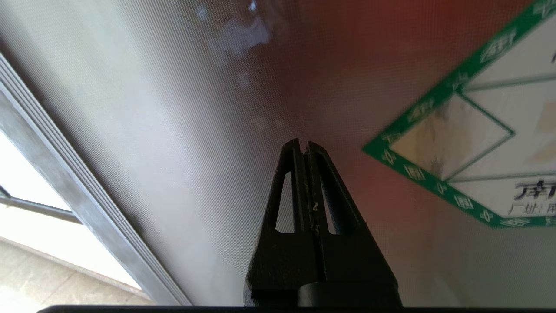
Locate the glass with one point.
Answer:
(217,109)

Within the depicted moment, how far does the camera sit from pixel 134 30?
537 mm

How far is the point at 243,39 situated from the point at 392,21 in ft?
0.75

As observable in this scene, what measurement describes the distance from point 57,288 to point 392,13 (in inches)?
90.18

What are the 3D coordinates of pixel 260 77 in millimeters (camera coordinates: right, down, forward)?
(-27, -131, 468)

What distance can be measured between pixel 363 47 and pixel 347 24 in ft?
0.11

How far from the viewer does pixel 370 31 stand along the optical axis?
1.103 ft

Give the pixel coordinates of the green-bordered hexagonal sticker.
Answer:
(474,143)

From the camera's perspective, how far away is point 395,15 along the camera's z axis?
1.036 feet

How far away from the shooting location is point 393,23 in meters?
0.32

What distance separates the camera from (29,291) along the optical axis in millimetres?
1783

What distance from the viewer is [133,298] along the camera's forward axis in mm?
1566

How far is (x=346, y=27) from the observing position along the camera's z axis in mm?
347

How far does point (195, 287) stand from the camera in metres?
1.22

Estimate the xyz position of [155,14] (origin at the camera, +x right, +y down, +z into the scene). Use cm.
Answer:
(-21.6, -25.1, 49.9)
